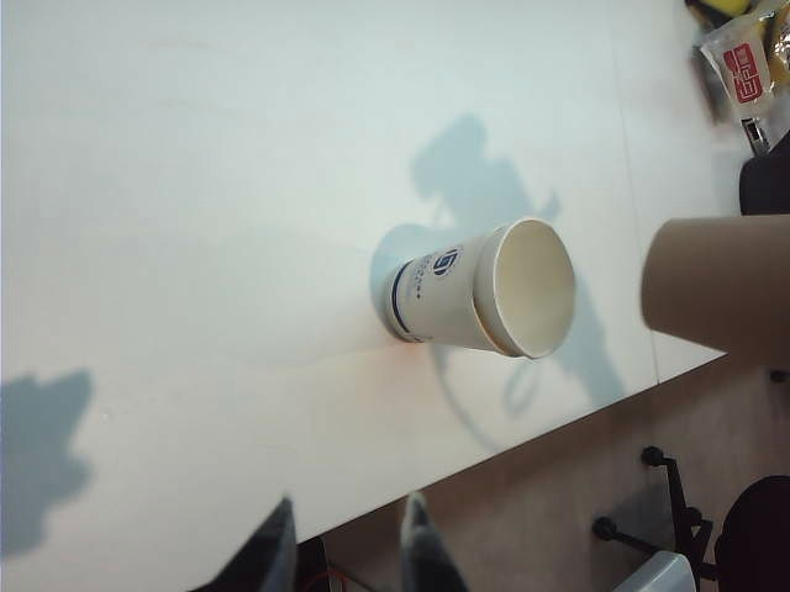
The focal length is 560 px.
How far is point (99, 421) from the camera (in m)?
0.246
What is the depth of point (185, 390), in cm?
27.2
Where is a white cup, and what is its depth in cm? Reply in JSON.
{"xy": [470, 290], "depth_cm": 29.2}
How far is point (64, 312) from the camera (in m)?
0.241
